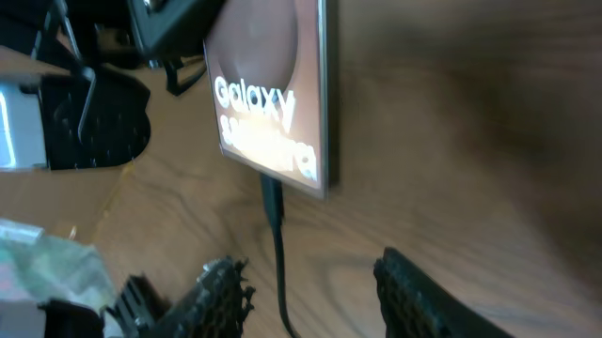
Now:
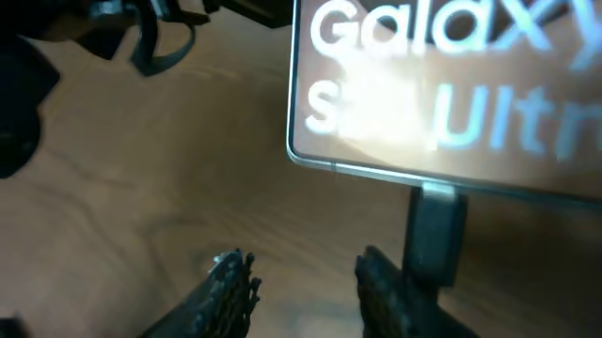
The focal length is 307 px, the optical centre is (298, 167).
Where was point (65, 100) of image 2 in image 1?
[163, 116]
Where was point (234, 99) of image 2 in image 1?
hidden
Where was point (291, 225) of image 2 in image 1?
[322, 201]
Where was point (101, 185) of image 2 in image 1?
[190, 179]
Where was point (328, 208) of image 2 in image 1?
[350, 186]
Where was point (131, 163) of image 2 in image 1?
[210, 161]
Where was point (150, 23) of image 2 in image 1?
moved
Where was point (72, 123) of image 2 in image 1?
[169, 133]
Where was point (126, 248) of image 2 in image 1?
[208, 224]
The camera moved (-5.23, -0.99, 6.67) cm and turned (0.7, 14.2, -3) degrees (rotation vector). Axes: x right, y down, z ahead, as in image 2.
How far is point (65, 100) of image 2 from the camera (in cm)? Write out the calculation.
In image 1: (163, 116)
Lens distortion: small
With the camera's turn undone = (163, 116) rotated by (-0.7, -14.2, 3) degrees = (63, 102)
Parallax in x = 63 - 65 = -2 px, too small to triangulate
Estimated depth ≈ 63.4 cm
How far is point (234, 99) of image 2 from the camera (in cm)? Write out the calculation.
In image 1: hidden, so can't triangulate
Estimated depth ≈ 37.8 cm
